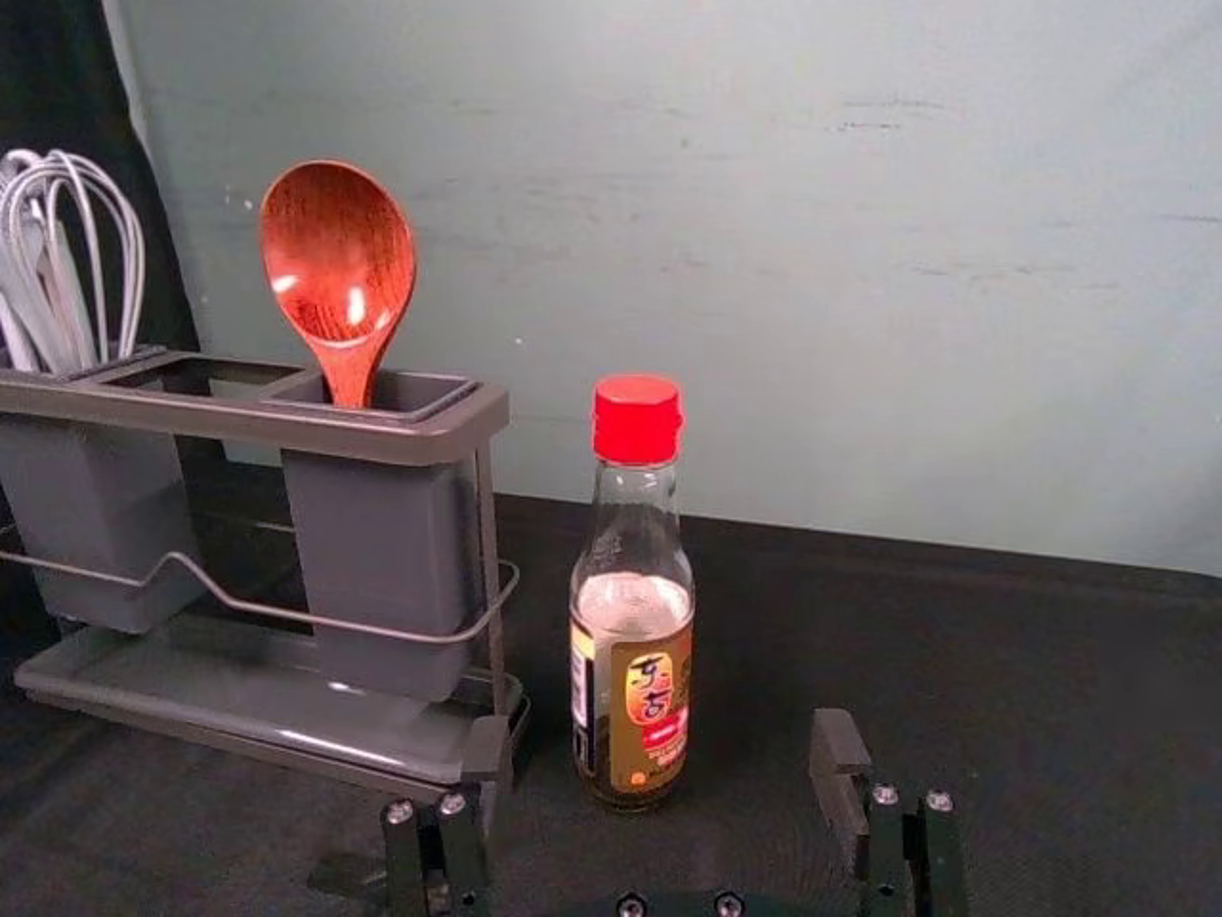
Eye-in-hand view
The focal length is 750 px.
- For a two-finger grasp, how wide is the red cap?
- Around 0.028 metres across.
